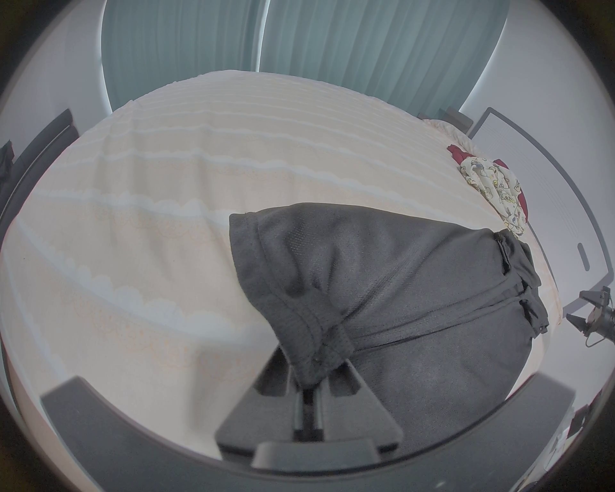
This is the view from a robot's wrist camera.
Q1. Say which is more distant from the camera: the spot at (x=192, y=253) or the spot at (x=179, y=335). Return JSON.
A1. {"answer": "spot at (x=192, y=253)"}

Q2. Say which is more distant from the camera: the spot at (x=376, y=171) or the spot at (x=180, y=293). Return JSON.
A2. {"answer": "spot at (x=376, y=171)"}

Q3. Say which is more distant from the camera: the spot at (x=207, y=233) or the spot at (x=272, y=201). Return JSON.
A3. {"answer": "spot at (x=272, y=201)"}

Q4. Find the real distance, not the image one, between the spot at (x=435, y=256) and the spot at (x=179, y=335). Answer in inches. Round it. Return JSON.
A4. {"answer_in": 10}

Q5. The spot at (x=376, y=171) is how far from the spot at (x=207, y=233) in inches? Round it. Return JSON.
A5. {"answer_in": 8}

Q6. For this image, is the spot at (x=435, y=256) less than 2.9 inches away from the camera? Return JSON.
A6. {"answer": false}

